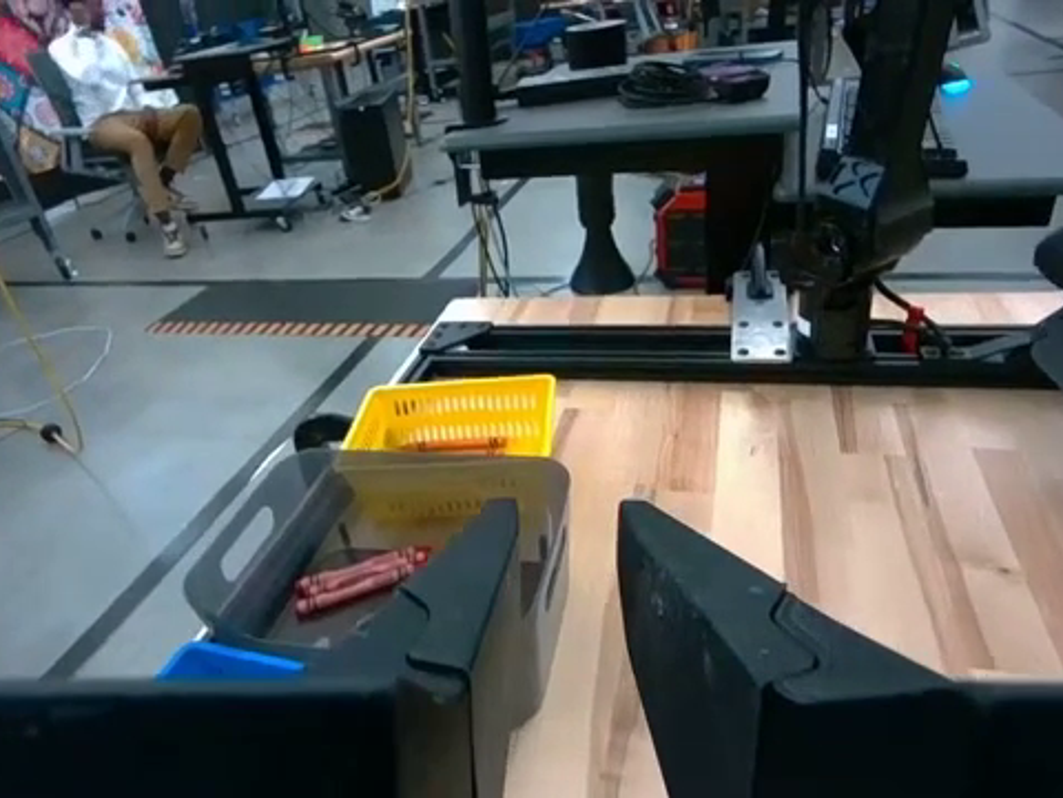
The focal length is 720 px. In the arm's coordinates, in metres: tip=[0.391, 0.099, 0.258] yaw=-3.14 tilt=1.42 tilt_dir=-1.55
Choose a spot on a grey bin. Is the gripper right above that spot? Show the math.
Grey bin: pixel (368, 544)
Where the gripper would land: below the picture
Gap right in the picture ≈ -0.143 m
Gap up in the picture ≈ 0.311 m
Picture right, in the arm's axes = (cos(yaw), sin(yaw)) = (cos(-3.14), sin(-3.14)) = (-1.000, -0.002)
Picture up, in the arm's axes = (-sin(yaw), cos(yaw)) = (0.002, -1.000)
Move = gap right * picture right + gap up * picture up = -0.143 * (-1.000, -0.002) + 0.311 * (0.002, -1.000) = (0.144, -0.311) m
Goal = tip + move = (0.391, 0.099) + (0.144, -0.311) = (0.535, -0.212) m
Length of the move = sqrt(0.144^2 + (-0.311)^2) = 0.343 m
Lined up (within 0.02 m)? 0.343 >= 0.02, so no
